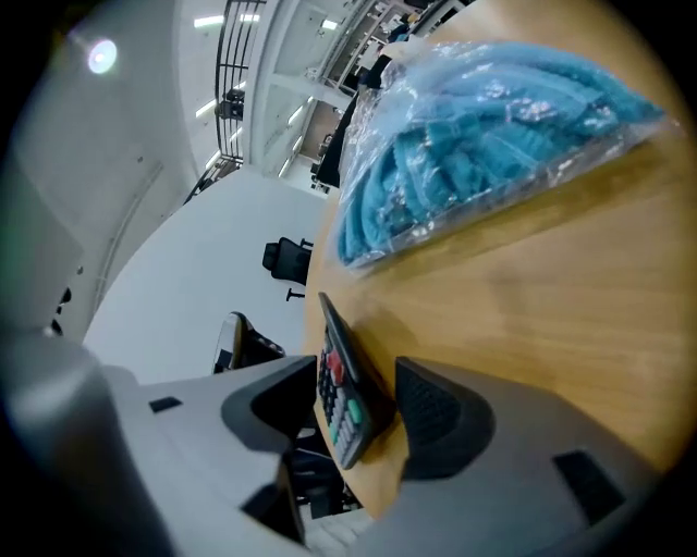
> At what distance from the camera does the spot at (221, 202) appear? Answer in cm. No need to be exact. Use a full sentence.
The spot at (221, 202) sits 178 centimeters from the camera.
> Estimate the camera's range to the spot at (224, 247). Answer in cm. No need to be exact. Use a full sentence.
Along the camera's viewing axis, the spot at (224, 247) is 166 centimeters out.
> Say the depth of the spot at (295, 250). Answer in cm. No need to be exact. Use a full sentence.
The distance from the camera to the spot at (295, 250) is 183 centimeters.
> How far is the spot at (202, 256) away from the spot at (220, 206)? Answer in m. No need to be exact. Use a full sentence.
From the spot at (202, 256) to the spot at (220, 206) it is 0.76 meters.
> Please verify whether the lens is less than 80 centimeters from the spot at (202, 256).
No
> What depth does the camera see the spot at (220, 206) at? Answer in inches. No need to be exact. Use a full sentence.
Relative to the camera, the spot at (220, 206) sits at a depth of 69 inches.
